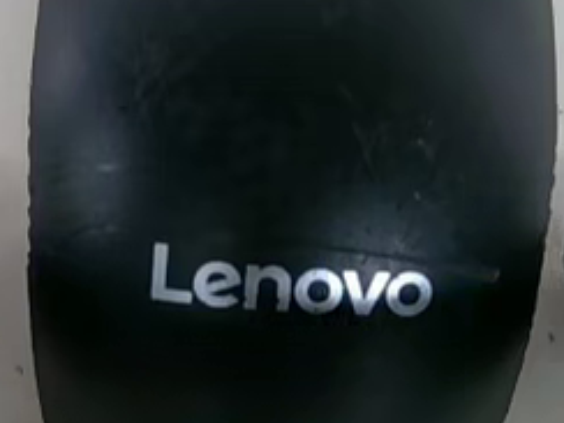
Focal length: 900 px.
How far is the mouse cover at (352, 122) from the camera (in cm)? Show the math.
Actual span: about 5.6 cm
Endpoints: (31, 105), (555, 133)
Span in pixels = sqrt((555 - 31)^2 + (133 - 105)^2) = 525 px
Depth = focal length * actual span / span in pixels = 900 * 5.6 / 525 = 9.6 cm
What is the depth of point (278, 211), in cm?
8.7
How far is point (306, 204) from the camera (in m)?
0.087
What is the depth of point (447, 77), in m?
0.090
